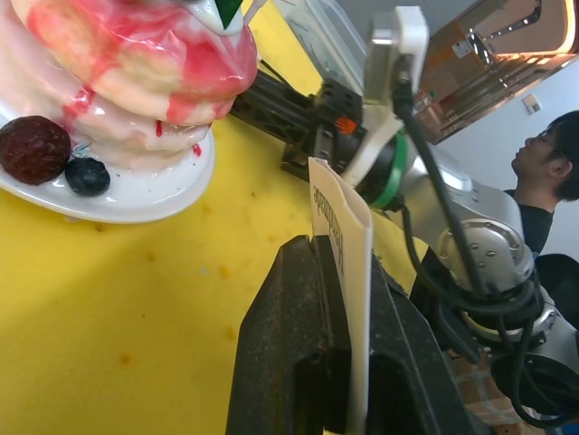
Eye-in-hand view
**Question:** For this photo, is pixel (x=350, y=34) or pixel (x=191, y=183) closer to the camera? Tell me briefly.
**Answer:** Should be pixel (x=191, y=183).

**Question:** Please tell me whether pixel (x=266, y=163) or pixel (x=392, y=69) is farther from the camera. Tell me briefly.
**Answer:** Pixel (x=266, y=163) sits farther back.

**Question:** In terms of distance from the camera, does pixel (x=532, y=384) exceed pixel (x=110, y=133)?
**Answer:** yep

**Question:** How far from the camera would you say pixel (x=229, y=245) is (inches)? Tell me briefly.
**Answer:** Approximately 7.1 inches.

**Question:** Kindly provide the distance between pixel (x=392, y=69) and pixel (x=532, y=384). Answer in inches. Tell me briefly.
**Answer:** ~10.0 inches

**Question:** Report the point-to-point distance between pixel (x=266, y=163) and pixel (x=110, y=133). Answer in inches. Tell me briefly.
**Answer:** It's about 5.2 inches.

